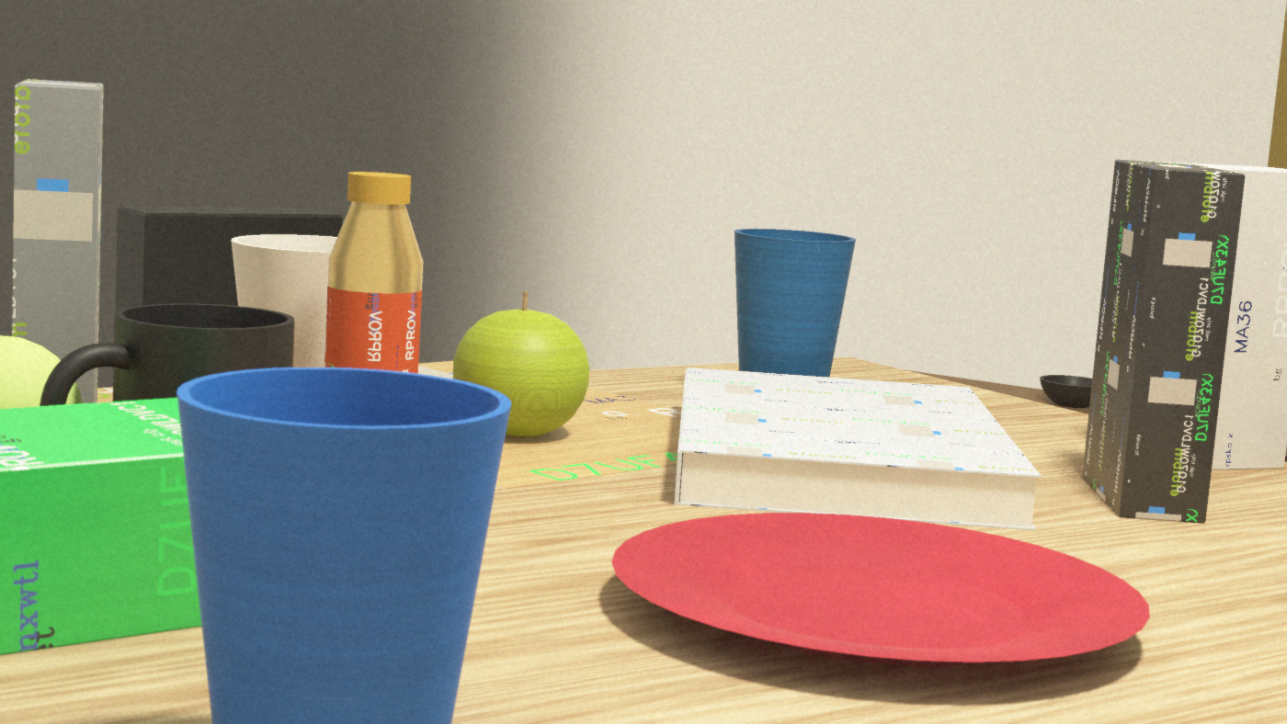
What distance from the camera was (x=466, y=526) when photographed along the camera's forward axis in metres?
0.489

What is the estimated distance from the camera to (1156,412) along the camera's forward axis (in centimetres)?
87.9

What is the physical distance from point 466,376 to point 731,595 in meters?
0.301

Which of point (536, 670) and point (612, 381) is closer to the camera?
point (536, 670)

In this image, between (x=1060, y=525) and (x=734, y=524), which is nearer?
(x=734, y=524)

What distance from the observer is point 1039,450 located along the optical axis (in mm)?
1041

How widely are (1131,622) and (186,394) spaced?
347 millimetres

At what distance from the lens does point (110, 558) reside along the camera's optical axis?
0.608m

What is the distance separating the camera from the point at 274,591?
47.4 cm

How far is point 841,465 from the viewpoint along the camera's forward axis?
85.1cm

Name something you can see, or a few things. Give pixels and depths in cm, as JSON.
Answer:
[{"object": "cup", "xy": [790, 299], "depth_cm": 108.9}, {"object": "plate", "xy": [881, 588], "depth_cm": 72.1}]

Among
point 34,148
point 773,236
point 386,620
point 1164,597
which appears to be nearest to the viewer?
point 386,620

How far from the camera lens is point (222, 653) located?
48.9cm

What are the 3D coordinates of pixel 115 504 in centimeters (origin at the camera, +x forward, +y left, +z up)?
(60.6, 17.0, -4.6)

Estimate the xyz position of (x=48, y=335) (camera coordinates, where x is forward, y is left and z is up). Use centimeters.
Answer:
(86.0, 27.3, 1.2)

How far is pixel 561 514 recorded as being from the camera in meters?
0.822

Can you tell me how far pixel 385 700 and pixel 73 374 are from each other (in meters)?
0.316

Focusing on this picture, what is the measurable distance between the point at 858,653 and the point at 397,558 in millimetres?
188
